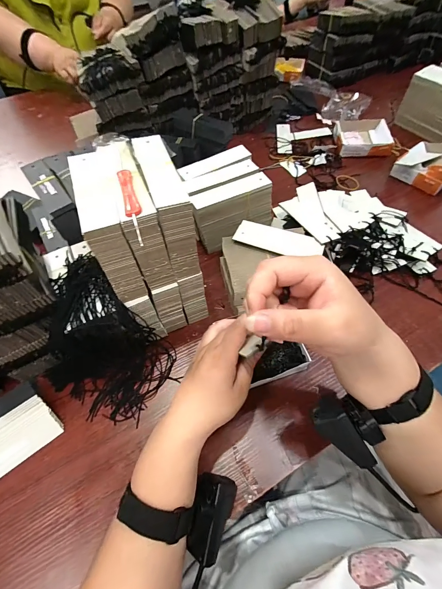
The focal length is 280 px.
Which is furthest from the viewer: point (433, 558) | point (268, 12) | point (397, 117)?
point (397, 117)

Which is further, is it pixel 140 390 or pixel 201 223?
pixel 201 223

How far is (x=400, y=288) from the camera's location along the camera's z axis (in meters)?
0.451

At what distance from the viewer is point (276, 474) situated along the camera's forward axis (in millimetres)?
324

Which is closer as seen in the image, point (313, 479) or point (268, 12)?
point (313, 479)

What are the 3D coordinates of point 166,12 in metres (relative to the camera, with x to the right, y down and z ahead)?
(-0.096, -0.501, 0.501)

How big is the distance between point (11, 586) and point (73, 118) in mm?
891

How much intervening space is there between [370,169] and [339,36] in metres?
0.407

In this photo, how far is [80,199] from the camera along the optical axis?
0.871ft

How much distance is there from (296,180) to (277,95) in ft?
1.198

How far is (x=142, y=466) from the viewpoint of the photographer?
0.267m

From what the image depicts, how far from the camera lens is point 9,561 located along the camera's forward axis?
29.2 centimetres

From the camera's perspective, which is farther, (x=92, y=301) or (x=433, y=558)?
(x=92, y=301)

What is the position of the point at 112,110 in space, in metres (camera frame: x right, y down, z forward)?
(-0.212, -0.361, 0.552)

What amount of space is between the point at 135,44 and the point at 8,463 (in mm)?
671

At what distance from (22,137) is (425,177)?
102.0cm

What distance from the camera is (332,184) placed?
0.592 metres

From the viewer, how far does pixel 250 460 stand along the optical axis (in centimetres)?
33.0

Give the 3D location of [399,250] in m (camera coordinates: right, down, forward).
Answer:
(0.290, -0.071, 0.459)

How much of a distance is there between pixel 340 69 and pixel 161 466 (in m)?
1.050

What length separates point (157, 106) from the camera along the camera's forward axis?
1.942ft

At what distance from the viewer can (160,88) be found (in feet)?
1.883

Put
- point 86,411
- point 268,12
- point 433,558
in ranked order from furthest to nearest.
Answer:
point 268,12 > point 86,411 > point 433,558
